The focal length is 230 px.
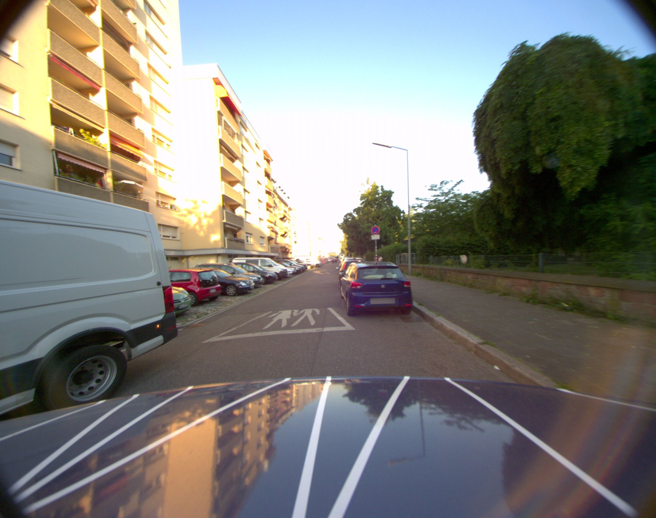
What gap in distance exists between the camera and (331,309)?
7.75m

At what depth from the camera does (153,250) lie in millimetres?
3668

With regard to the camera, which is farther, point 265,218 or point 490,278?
point 265,218

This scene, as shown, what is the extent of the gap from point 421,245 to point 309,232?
65.7m

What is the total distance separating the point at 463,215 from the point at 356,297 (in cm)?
1213

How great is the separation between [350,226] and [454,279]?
28.1 meters

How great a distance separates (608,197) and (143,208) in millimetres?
25306

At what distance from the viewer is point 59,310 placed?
2483 mm

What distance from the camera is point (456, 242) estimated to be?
14.3m

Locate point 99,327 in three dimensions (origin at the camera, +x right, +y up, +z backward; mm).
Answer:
(-2805, -800, -2815)

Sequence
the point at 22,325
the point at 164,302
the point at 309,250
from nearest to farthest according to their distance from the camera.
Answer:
the point at 22,325
the point at 164,302
the point at 309,250

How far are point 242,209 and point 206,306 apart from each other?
66.1 feet

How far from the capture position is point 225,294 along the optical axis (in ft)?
38.3

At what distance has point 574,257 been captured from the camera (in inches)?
365

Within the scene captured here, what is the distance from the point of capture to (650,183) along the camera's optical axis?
4.91 metres

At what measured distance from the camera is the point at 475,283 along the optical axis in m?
8.35

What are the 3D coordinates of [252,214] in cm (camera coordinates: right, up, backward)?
(-1022, 633, -3077)

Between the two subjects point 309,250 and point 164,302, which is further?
point 309,250

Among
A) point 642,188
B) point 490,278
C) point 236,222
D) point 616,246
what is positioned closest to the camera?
point 642,188

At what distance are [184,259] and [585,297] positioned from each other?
25.9 m

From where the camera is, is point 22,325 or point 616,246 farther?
point 616,246

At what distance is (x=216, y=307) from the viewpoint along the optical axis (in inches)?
376

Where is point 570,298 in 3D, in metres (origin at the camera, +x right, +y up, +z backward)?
(5.08, -0.77, -4.86)
